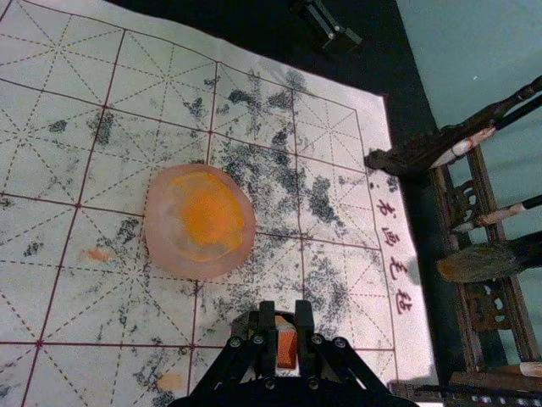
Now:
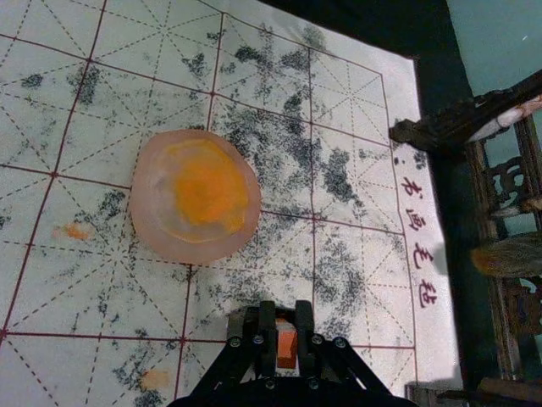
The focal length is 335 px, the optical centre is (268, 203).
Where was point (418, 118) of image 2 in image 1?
[389, 147]
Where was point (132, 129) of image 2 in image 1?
[143, 164]
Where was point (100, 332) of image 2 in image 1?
[121, 341]
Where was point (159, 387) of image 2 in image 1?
[173, 388]
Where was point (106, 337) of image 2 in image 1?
[126, 345]
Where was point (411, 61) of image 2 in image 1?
[381, 98]
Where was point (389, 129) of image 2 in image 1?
[365, 157]
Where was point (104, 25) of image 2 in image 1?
[117, 76]
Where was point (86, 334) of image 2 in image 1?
[110, 343]
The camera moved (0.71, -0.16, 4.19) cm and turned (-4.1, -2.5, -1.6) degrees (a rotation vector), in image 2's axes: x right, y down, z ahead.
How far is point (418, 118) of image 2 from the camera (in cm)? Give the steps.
Match in image 1: (389, 147)
Lens distortion: small
With the camera's turn undone = (389, 147) rotated by (4.1, 2.5, 1.6) degrees = (410, 125)
Disparity in x = 410 - 418 = -8 px, too small to triangulate
Estimated depth ≈ 39.3 cm
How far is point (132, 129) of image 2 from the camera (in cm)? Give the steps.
Match in image 1: (143, 164)
Lens distortion: small
With the camera's turn undone = (143, 164) rotated by (4.1, 2.5, 1.6) degrees = (160, 137)
Disparity in x = 160 - 132 = 28 px
Pixels from centre = 160 - 268 = -108 px
Depth = (focal length × move right - pixels from centre × move ahead) / disparity = (335 × 0.71 - (-108) × 4.19) / 28 = (237.85 - (-452.52)) / 28 = 690.37 / 28 = 24.7 cm
